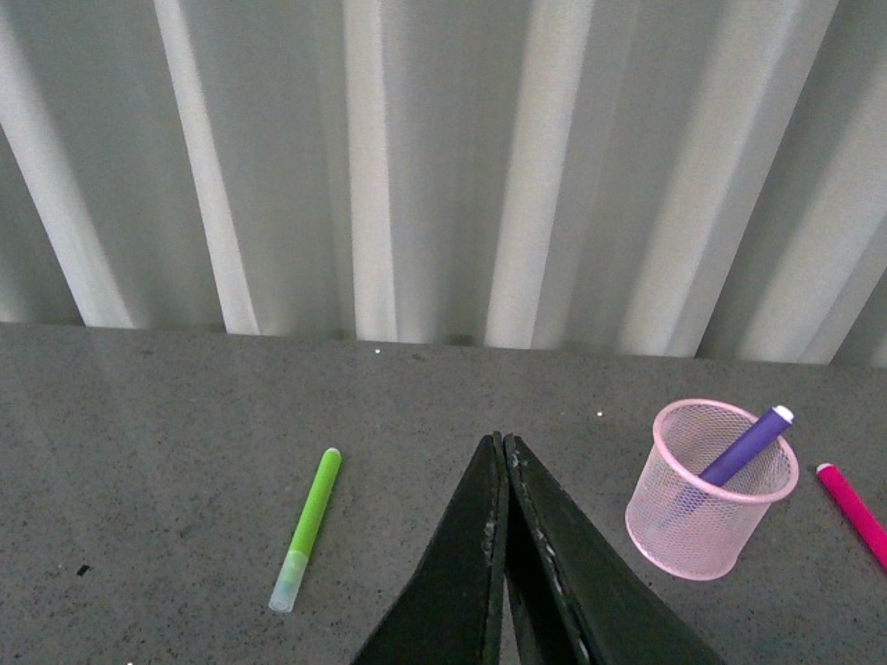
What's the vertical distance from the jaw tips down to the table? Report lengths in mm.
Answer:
271 millimetres
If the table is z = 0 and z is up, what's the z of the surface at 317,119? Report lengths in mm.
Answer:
224 millimetres
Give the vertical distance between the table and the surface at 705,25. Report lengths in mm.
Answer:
322 millimetres
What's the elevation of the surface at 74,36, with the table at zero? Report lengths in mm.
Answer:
286 millimetres
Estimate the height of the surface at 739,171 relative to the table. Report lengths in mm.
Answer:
213 millimetres
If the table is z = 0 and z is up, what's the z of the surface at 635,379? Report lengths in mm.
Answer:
0 millimetres
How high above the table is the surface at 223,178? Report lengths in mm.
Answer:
182 millimetres
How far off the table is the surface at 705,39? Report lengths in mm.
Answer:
312 millimetres
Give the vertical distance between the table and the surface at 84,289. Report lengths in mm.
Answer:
50 millimetres
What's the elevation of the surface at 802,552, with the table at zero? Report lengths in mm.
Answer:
0 millimetres
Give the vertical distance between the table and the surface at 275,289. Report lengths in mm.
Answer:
55 millimetres
